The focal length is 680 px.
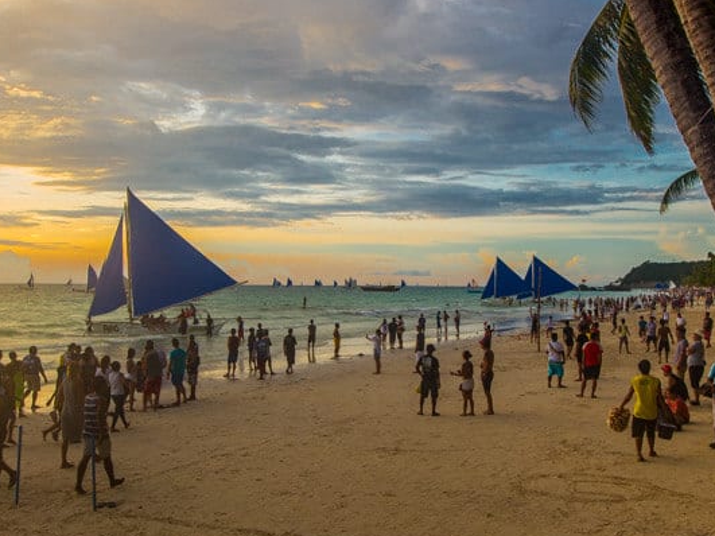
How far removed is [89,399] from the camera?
8.65m

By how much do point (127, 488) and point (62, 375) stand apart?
435 cm

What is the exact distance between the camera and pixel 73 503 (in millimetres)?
8562

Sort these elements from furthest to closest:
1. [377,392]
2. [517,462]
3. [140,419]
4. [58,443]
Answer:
[377,392]
[140,419]
[58,443]
[517,462]

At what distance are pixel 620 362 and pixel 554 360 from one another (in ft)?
24.9

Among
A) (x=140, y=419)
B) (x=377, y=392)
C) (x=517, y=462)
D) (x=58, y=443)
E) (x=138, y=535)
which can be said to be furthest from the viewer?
(x=377, y=392)

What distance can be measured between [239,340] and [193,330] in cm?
1923

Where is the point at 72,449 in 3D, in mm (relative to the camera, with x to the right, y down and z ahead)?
(-4789, 3057, 11687)

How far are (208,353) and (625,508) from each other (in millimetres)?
25430

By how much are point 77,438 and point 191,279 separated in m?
19.2

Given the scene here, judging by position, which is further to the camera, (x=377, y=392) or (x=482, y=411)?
(x=377, y=392)

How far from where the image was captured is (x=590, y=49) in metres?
12.4

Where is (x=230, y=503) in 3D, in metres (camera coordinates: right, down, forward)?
(-1.55, 2.89, 8.40)

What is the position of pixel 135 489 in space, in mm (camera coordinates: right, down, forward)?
(-2932, 2939, 9130)

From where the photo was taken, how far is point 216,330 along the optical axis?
4284cm

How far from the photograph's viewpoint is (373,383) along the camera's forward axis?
19.6 m

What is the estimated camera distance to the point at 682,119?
17.5 ft

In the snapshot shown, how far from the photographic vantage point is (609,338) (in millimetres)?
33442

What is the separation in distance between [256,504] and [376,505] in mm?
1474

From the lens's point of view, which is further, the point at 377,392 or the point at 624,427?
the point at 377,392

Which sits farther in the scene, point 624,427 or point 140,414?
point 140,414

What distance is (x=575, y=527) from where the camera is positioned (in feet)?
23.2

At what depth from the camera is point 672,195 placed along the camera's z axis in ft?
96.1
